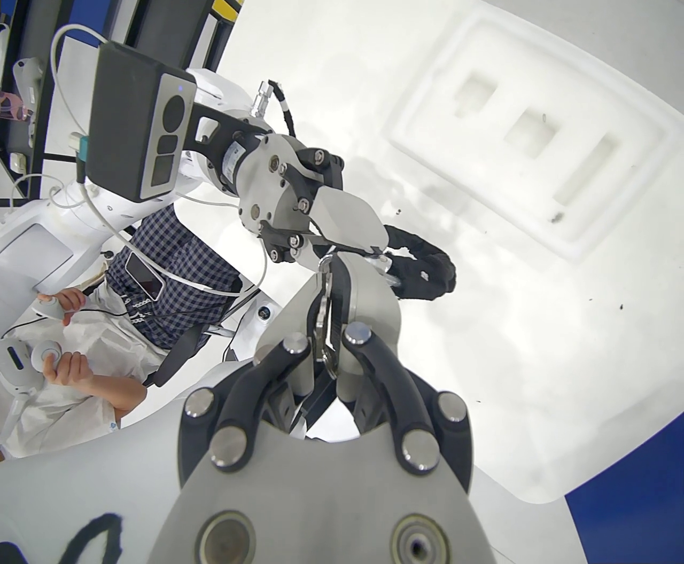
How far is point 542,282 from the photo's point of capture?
0.365 m

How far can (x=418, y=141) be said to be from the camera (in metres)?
0.358

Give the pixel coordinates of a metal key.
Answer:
(324, 320)

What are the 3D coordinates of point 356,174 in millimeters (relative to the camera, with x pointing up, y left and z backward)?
(170, -37, -438)

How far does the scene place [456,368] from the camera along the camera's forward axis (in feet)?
1.434

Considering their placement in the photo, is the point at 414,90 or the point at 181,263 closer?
the point at 414,90

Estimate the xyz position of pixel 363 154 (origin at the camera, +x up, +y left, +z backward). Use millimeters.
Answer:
(200, -48, -427)

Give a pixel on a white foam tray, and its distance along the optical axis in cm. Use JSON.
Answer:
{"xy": [534, 144], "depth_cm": 31.5}

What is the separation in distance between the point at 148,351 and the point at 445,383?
800 mm

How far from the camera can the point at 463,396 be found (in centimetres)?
44.2

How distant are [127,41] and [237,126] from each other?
1213 mm

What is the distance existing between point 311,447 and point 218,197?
593 millimetres

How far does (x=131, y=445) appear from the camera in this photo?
0.290 meters

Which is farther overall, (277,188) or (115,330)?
(115,330)

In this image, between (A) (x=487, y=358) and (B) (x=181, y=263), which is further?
(B) (x=181, y=263)

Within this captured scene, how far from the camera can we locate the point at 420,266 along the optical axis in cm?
17.4

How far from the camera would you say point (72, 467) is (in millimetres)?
223

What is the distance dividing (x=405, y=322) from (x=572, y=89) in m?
0.401

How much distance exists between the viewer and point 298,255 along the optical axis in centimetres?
18.2
